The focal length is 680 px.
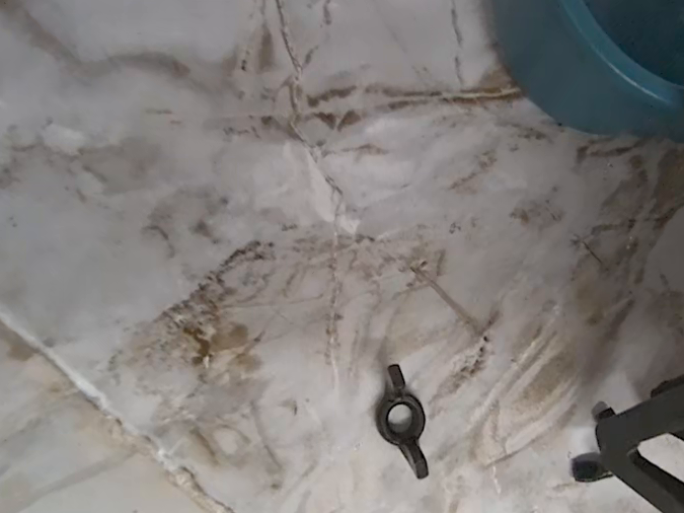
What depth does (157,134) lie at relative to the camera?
223 mm

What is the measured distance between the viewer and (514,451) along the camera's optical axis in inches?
8.92

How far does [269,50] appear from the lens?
0.759 ft

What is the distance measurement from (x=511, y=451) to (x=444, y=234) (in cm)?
7.4

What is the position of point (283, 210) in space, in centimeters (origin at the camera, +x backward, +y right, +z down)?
(-22.6, -1.7, -1.3)

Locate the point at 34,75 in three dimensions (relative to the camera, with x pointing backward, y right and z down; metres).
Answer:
(-0.221, -0.088, -0.048)

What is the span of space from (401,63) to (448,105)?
0.021 m

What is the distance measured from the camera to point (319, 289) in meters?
0.224

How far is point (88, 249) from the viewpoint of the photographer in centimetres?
21.7

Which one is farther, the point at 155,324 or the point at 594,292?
the point at 594,292

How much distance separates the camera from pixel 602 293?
23.8 centimetres

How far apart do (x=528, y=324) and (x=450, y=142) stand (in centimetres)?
6.5

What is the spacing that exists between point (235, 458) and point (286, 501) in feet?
0.067

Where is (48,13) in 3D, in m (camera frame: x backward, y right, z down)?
(-0.223, -0.084, -0.066)

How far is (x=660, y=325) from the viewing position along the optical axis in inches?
9.44

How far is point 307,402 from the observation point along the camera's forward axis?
0.721 feet

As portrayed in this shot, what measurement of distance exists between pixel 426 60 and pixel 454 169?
0.036 meters

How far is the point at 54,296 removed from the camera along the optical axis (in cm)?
21.4

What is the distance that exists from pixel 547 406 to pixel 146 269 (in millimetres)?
139
